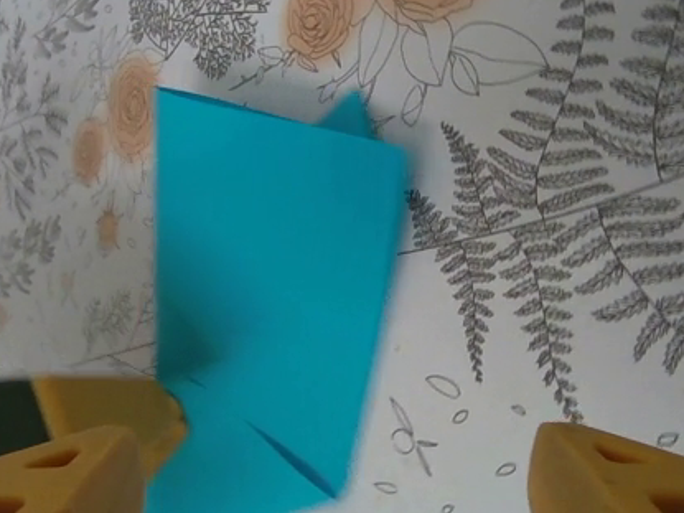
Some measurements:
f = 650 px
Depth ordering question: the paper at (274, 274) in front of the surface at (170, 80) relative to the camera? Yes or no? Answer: Yes.
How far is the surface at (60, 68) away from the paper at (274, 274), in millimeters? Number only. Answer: 179
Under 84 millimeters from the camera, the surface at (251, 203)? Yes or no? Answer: No.
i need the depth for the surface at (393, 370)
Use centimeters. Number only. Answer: 17.2
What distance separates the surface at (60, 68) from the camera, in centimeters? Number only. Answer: 29.7
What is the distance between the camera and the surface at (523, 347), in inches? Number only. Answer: 5.7
